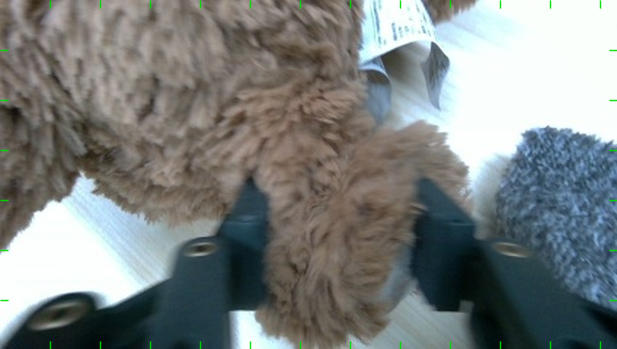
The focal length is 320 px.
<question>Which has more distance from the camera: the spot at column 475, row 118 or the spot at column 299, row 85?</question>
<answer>spot at column 475, row 118</answer>
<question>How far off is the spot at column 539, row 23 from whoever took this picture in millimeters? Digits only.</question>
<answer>184</answer>
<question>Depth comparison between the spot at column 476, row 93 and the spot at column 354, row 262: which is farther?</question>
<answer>spot at column 476, row 93</answer>
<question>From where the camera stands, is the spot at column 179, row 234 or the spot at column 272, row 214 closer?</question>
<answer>spot at column 272, row 214</answer>
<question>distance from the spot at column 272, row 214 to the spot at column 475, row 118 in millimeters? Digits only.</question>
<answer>137</answer>
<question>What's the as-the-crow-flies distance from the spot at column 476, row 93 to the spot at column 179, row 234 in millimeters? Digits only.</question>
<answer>177</answer>
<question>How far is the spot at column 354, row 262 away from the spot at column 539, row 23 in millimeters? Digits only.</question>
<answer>195</answer>
